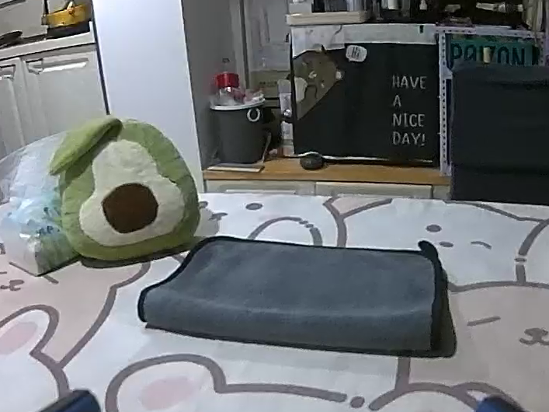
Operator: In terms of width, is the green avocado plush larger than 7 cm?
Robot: Yep.
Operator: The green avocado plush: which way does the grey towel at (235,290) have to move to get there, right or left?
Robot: Left.
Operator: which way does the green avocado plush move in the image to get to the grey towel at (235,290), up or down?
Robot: Down.
